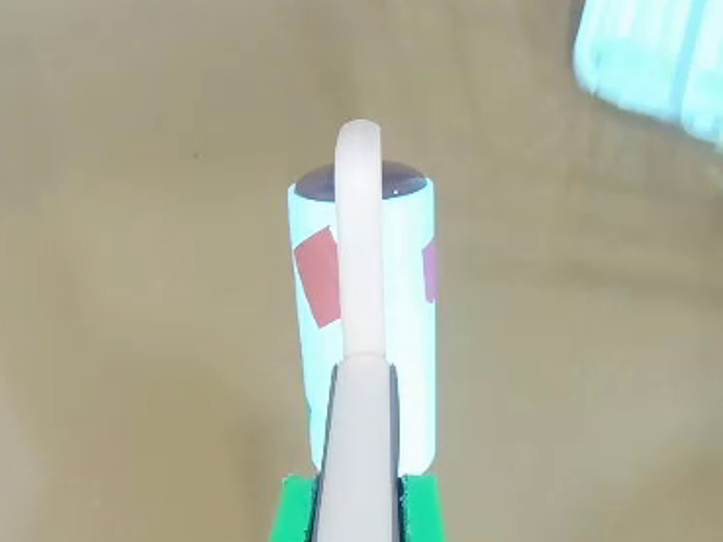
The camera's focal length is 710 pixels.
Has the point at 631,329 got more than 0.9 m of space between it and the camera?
Nope.
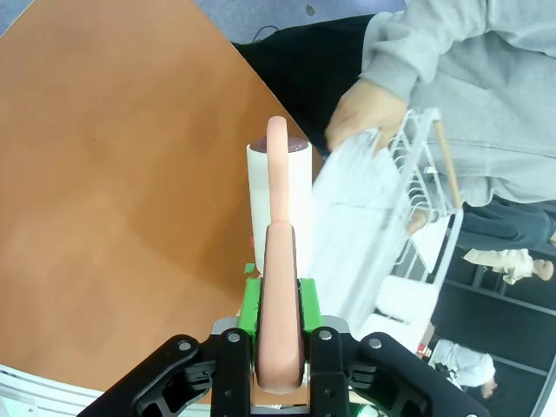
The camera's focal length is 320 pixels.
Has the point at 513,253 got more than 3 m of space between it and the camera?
Nope.
